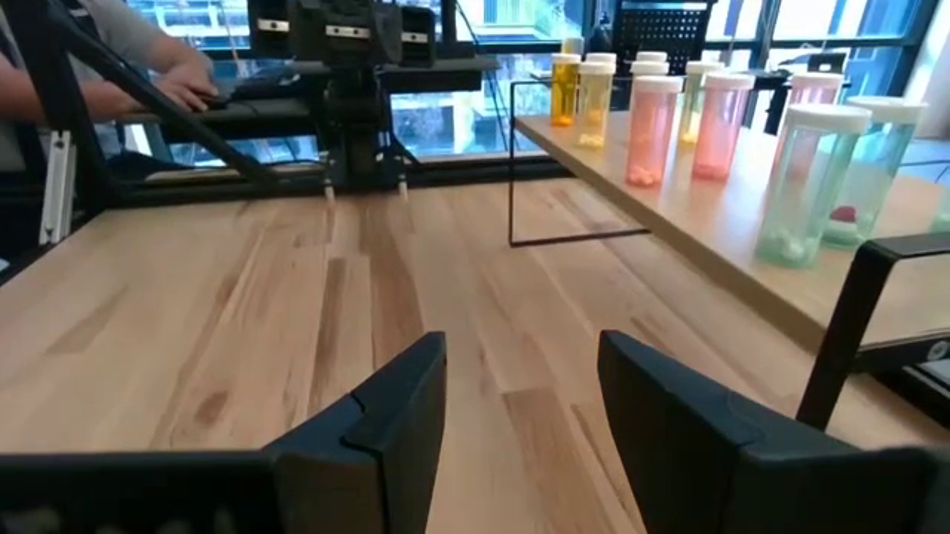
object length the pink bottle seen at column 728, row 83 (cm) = 6.3
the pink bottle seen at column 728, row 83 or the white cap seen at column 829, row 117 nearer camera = white cap
